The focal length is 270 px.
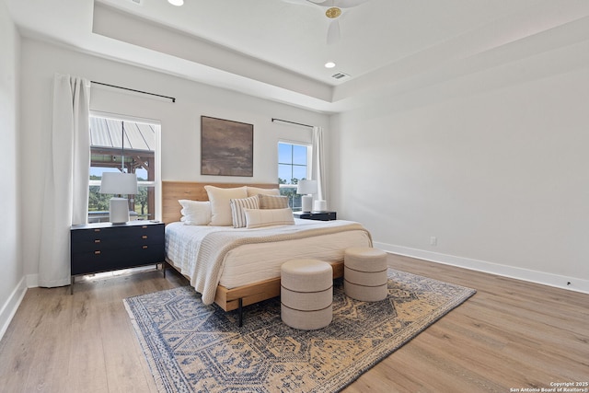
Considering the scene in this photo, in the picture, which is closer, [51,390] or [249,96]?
[51,390]

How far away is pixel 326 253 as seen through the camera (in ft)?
9.18

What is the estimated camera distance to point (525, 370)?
5.59 ft

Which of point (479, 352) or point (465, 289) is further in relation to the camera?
point (465, 289)

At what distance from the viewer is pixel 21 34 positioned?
2.85 m

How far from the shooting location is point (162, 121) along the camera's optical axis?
3.81 m

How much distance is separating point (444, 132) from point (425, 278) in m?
2.25

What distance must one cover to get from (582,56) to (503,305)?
288 cm

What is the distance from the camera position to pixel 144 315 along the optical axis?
2379mm

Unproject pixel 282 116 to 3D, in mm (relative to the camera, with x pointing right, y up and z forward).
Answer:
(-218, 1518, 5137)

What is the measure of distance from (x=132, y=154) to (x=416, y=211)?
4384mm

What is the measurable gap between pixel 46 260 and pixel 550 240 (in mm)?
5808

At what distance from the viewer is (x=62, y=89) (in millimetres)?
3031

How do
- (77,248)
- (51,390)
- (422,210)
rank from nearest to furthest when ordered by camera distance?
(51,390), (77,248), (422,210)

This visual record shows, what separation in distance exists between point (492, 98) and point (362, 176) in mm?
2334

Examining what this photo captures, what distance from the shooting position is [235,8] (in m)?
2.72

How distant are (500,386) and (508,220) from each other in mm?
2716

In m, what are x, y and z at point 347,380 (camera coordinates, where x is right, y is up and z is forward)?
(0.31, -1.07, 1.57)

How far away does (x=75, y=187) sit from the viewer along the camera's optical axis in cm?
314

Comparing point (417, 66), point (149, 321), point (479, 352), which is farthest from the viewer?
point (417, 66)

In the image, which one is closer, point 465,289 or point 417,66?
point 465,289

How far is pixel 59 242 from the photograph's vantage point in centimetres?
298

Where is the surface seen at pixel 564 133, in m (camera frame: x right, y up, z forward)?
(3.16, 0.73, 3.17)
